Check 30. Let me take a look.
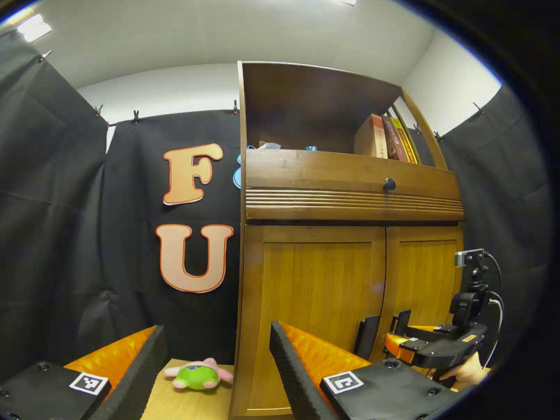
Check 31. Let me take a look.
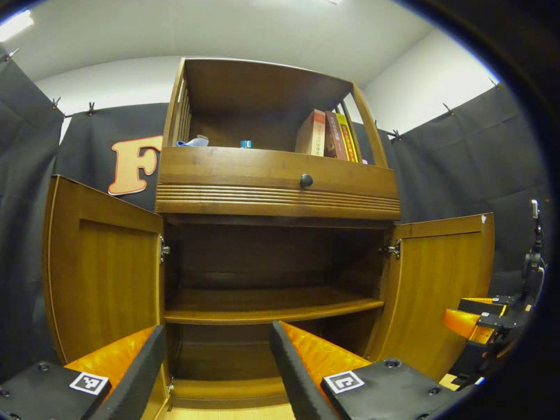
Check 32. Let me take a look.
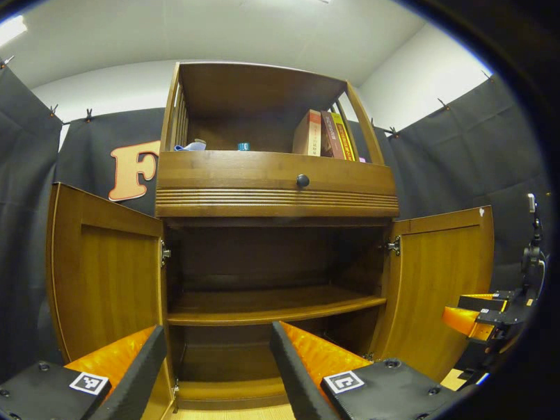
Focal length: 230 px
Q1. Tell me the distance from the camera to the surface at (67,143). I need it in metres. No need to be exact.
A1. 0.71

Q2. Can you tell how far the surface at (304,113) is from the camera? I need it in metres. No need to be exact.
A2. 0.88

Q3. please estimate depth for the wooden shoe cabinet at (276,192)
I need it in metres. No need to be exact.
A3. 0.43

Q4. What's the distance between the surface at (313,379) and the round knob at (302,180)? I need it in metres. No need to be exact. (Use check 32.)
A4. 0.40

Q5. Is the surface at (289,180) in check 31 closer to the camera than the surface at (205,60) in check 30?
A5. Yes

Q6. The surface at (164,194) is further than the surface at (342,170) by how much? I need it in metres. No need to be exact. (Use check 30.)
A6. 0.44

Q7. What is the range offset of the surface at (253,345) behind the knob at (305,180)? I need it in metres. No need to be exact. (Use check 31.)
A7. 0.29

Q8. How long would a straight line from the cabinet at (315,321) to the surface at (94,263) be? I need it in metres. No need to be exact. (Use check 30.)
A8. 0.81

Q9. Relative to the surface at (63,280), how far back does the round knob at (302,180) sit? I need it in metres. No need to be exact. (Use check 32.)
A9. 0.34

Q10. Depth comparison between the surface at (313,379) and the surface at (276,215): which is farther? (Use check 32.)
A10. surface at (276,215)

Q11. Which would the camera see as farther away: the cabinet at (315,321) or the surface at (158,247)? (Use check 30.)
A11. surface at (158,247)

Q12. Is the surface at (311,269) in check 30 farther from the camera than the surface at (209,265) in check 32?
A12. No

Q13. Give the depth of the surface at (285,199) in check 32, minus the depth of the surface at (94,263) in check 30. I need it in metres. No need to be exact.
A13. -0.17

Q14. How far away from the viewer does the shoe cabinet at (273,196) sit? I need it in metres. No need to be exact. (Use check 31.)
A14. 0.42

